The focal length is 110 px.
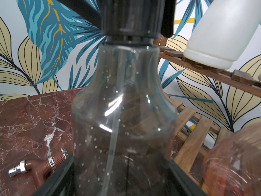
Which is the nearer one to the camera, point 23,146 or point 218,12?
point 218,12

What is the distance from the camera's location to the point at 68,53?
483 millimetres

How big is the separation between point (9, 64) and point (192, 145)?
60.5cm

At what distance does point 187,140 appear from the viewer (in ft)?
0.738

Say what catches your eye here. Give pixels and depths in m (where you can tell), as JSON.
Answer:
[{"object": "clear bottle", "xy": [123, 101]}, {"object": "brass-tipped fitting", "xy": [37, 166], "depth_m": 0.216}]

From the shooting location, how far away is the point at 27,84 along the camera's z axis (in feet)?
1.389

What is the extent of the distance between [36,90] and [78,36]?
0.990 feet

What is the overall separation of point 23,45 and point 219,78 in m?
0.584

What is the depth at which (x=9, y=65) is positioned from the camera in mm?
354

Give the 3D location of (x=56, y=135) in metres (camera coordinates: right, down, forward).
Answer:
(-0.223, 0.104, 0.306)

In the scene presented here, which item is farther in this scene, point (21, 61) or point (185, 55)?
point (21, 61)

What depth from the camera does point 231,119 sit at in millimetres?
427

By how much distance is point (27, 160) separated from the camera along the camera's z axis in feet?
0.726

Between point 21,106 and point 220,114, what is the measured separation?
71.6 centimetres

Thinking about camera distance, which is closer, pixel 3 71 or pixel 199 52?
pixel 199 52

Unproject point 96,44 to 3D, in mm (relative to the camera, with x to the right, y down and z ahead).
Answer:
(-183, -263, 563)

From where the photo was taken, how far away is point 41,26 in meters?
0.369

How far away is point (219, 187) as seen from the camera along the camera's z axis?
0.549 ft
